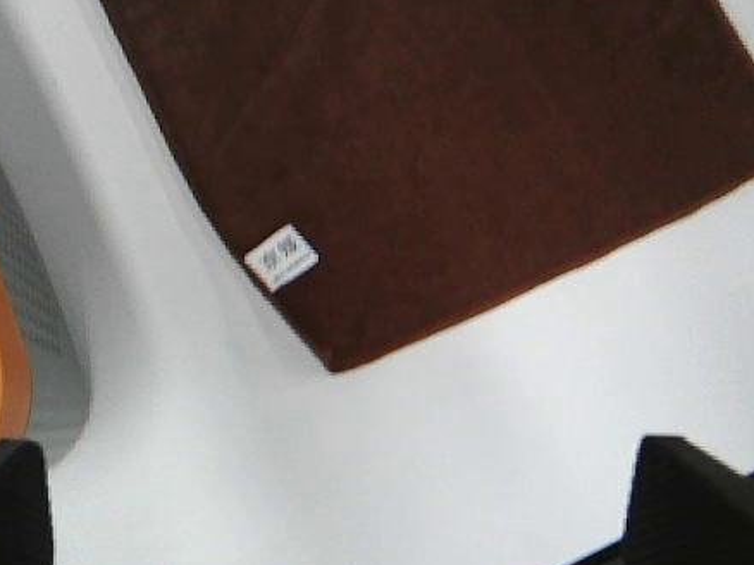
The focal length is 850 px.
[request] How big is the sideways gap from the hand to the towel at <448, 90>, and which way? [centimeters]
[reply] Right by 6.8 cm
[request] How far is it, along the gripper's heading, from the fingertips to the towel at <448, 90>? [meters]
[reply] 0.392 m
